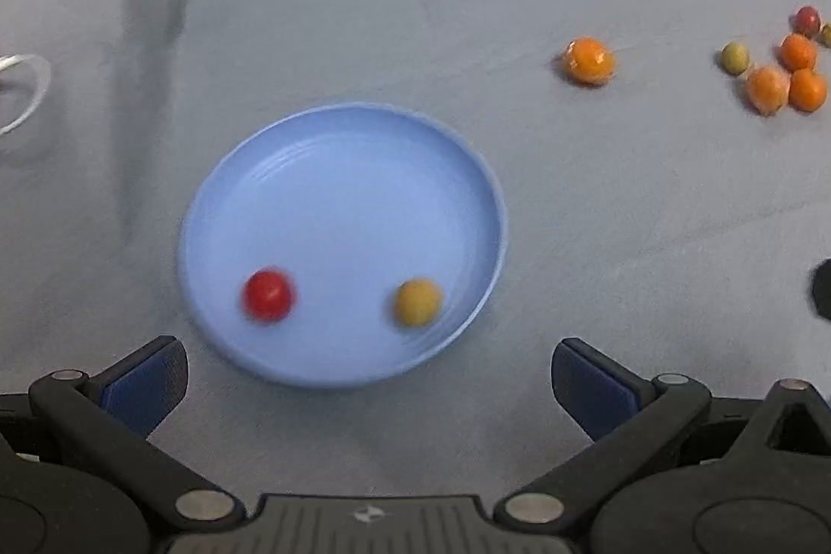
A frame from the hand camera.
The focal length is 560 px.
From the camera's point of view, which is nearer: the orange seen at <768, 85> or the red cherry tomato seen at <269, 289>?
The red cherry tomato.

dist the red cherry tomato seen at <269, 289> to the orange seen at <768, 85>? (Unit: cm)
41.3 cm.

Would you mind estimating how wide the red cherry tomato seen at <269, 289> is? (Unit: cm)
3.0 cm.

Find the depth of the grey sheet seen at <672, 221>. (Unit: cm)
34.4 cm.

